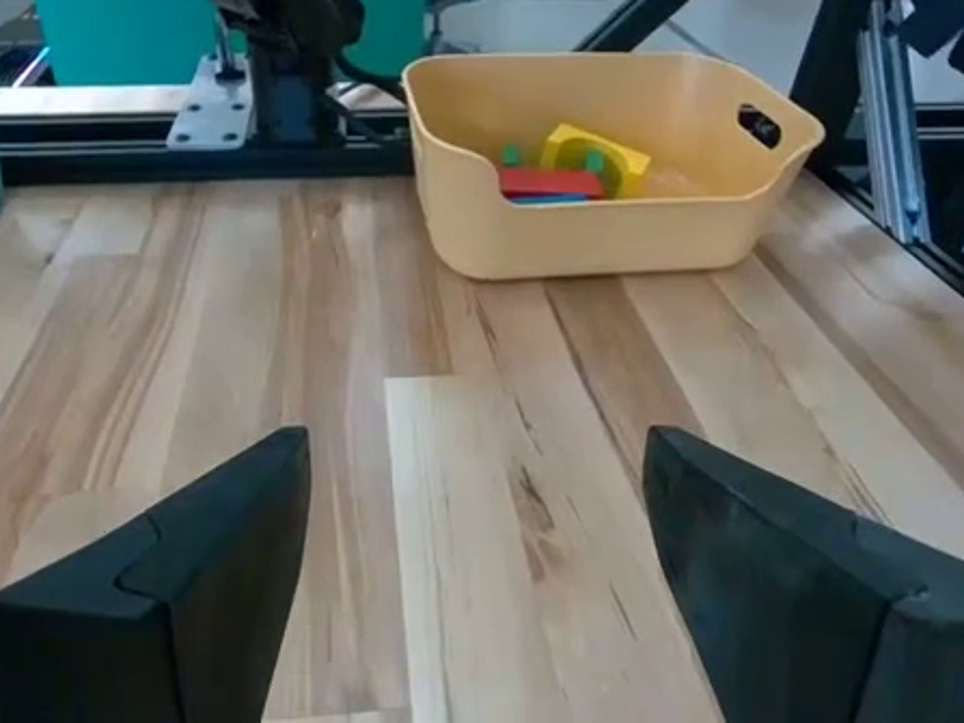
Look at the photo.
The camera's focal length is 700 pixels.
[INFO] fingers to the yellow bin at (x=671, y=104) forward along the gripper's axis (centimeters): 37.1
[INFO] fingers to the red block at (x=525, y=182) forward along the gripper's axis (centimeters): 31.2
[INFO] wrist-cam end effector alignment to the yellow bin at (x=671, y=104) (centimeters): right: 14.8, up: 4.5
[INFO] sideways and up-down fingertip shift to the red block at (x=525, y=182) (centimeters): right: 4.9, up: 0.4
